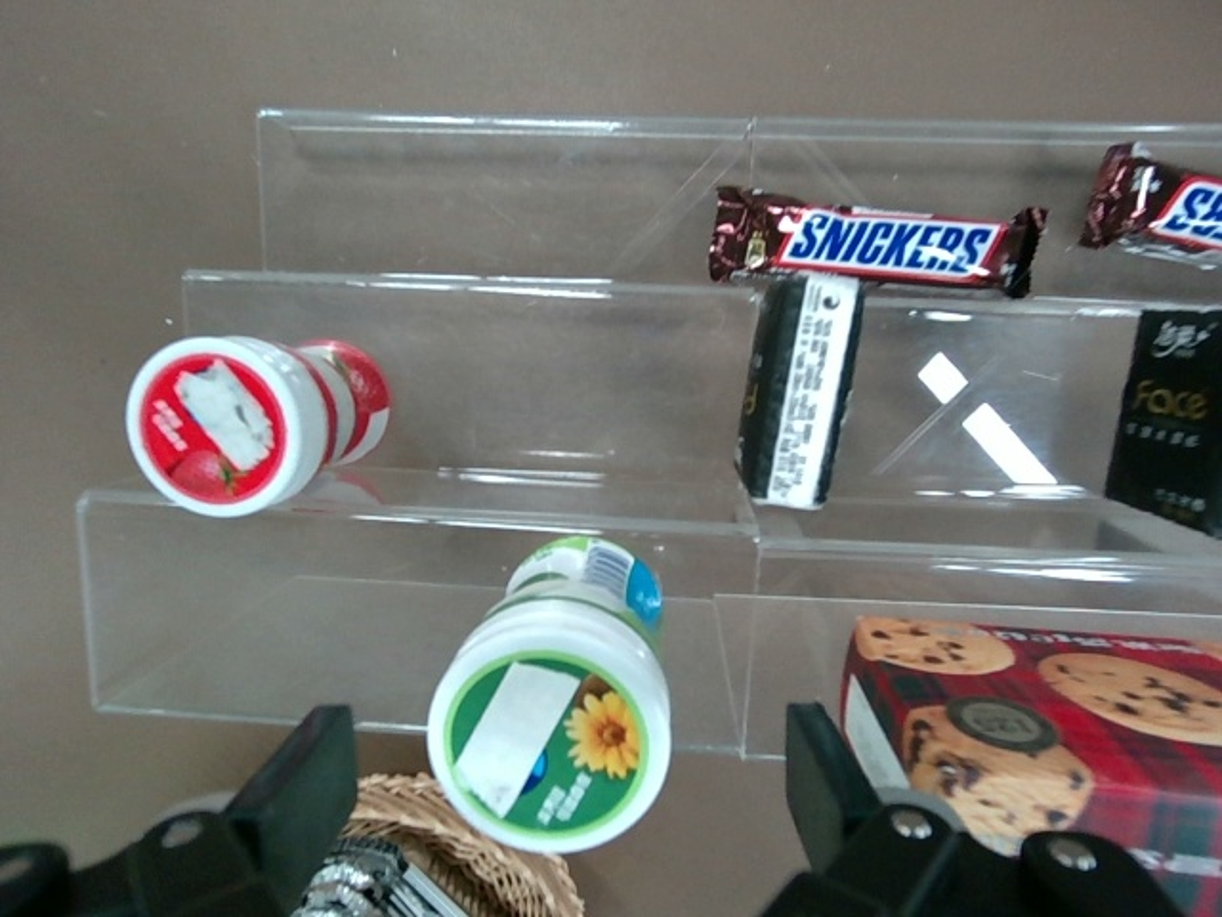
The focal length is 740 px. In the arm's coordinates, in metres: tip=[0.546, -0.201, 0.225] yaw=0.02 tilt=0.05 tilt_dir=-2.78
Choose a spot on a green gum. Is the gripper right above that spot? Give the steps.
Green gum: pixel (550, 744)
Spot straight below the gripper: (575, 704)
Gap right in the picture ≈ -0.005 m
Gap up in the picture ≈ -0.009 m
Picture right, in the arm's axes = (cos(yaw), sin(yaw)) = (cos(0.02), sin(0.02)) = (1.000, 0.020)
Picture up, in the arm's axes = (-sin(yaw), cos(yaw)) = (-0.020, 1.000)
Move = gap right × picture right + gap up × picture up = -0.005 × (1.000, 0.020) + (-0.009) × (-0.020, 1.000) = (-0.005, -0.009) m
Target = tip + move = (0.546, -0.201) + (-0.005, -0.009) = (0.541, -0.210) m
Distance to move = √((-0.005)² + (-0.009)²) = 0.010 m
Lined up (within 0.02 m)? 0.010 < 0.02, so yes
